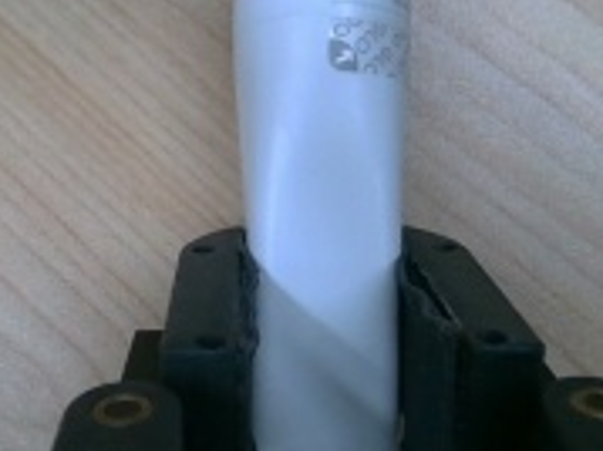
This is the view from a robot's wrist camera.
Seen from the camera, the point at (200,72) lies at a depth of 11.4 cm.
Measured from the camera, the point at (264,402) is 7.9 cm away.
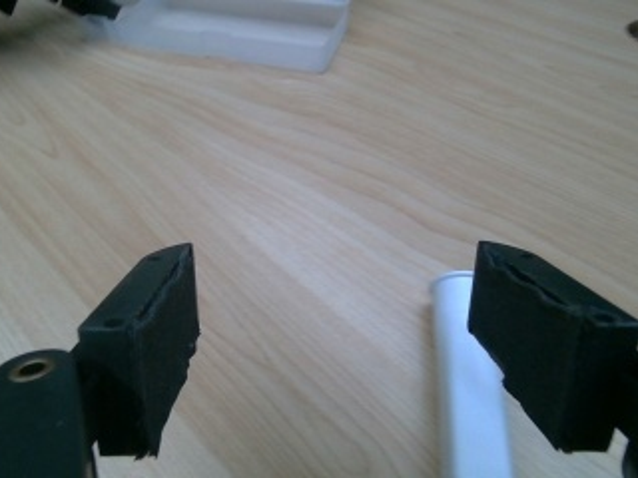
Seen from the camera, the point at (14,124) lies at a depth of 27.9 cm.
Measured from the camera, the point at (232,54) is 33.0 cm away.
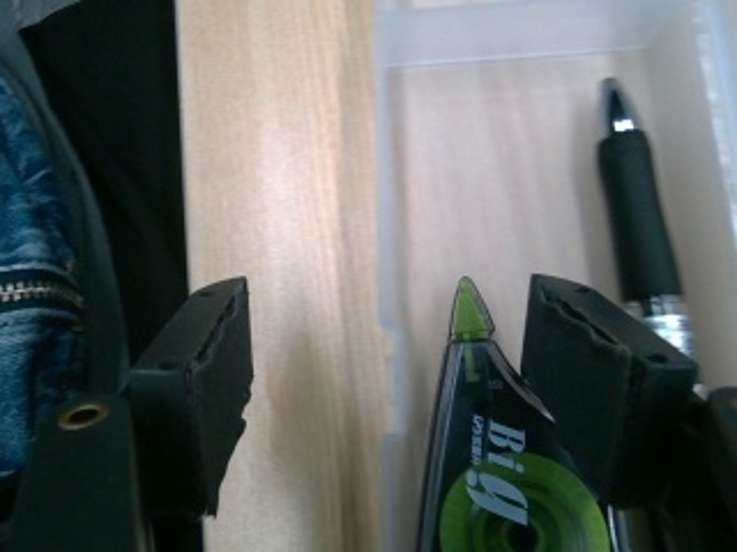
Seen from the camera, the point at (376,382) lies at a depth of 11.8 cm.
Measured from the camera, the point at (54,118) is 19.9 cm away.
